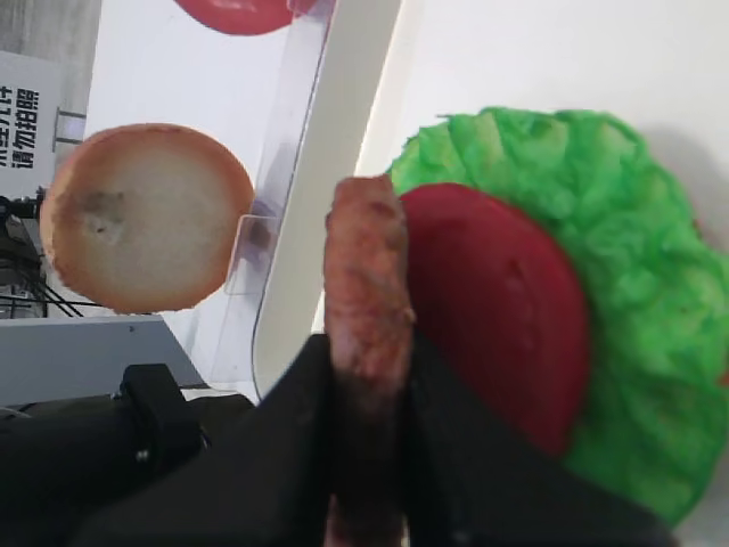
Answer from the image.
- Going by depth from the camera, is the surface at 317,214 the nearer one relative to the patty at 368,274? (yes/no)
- no
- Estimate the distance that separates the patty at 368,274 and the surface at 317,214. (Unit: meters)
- roughly 0.143 m
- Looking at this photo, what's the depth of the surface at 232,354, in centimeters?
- roughly 31.8 cm
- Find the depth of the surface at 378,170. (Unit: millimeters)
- roughly 228 mm
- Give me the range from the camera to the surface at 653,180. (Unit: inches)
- roughly 4.7 in
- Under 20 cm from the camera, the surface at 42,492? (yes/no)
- no
